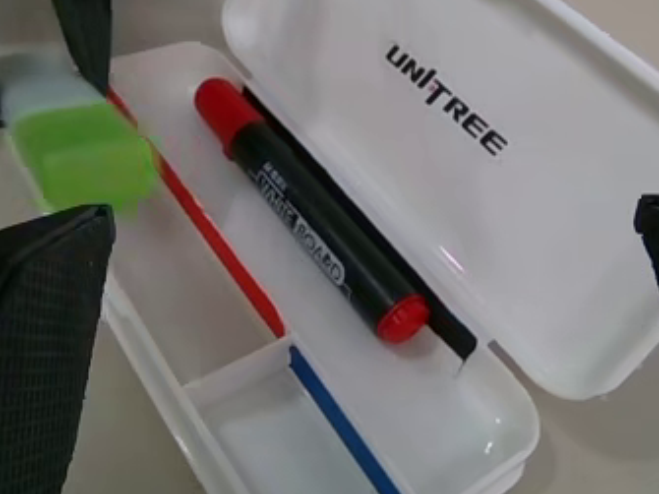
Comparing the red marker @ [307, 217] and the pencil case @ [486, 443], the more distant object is the red marker.
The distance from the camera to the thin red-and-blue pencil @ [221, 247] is 25 centimeters.
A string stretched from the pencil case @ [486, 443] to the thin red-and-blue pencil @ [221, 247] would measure 10 centimeters.
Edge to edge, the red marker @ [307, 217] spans 2 centimeters.
